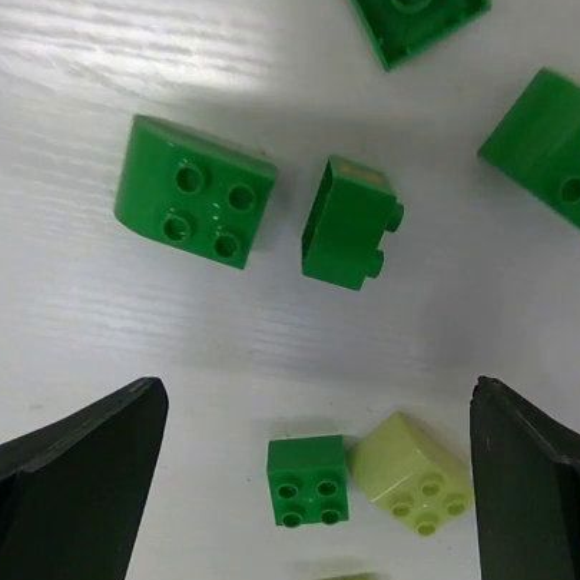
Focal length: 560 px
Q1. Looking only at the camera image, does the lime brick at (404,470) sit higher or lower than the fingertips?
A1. lower

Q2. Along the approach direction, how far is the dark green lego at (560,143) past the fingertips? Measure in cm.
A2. 6.7

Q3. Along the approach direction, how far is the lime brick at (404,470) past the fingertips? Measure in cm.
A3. 1.9

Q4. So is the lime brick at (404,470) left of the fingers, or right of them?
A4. right

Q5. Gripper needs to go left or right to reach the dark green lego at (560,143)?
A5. right

